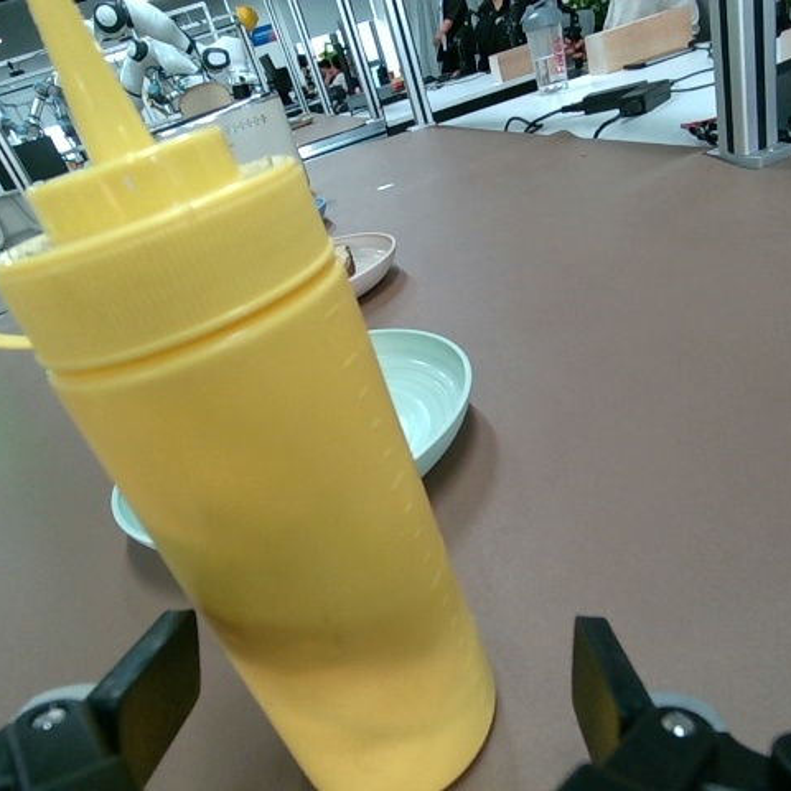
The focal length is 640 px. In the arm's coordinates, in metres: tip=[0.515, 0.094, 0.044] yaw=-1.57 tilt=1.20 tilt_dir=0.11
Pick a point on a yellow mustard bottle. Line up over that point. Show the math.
Yellow mustard bottle: at (183, 304)
Going straight down, the gripper lands at: (392, 630)
Gap right in the image ≈ 0.000 m
Gap up in the image ≈ -0.020 m (measured in the arm's xy plane; from this camera angle, the point appears above the landing spot)
Image right, in the arm's axes = (cos(yaw), sin(yaw)) = (cos(-1.57), sin(-1.57)) = (0.001, -1.000)
Image up, in the arm's axes = (-sin(yaw), cos(yaw)) = (1.000, 0.001)
Move = gap right × image right + gap up × image up = 0.000 × (0.001, -1.000) + (-0.020) × (1.000, 0.001) = (-0.020, 0.000) m
New position = tip + move = (0.515, 0.094) + (-0.020, 0.000) = (0.495, 0.094) m
Distance to move = √((-0.020)² + 0.000²) = 0.02000 m
Lined up before the move (within 0.02 m)? 0.02000 ≥ 0.02, so no
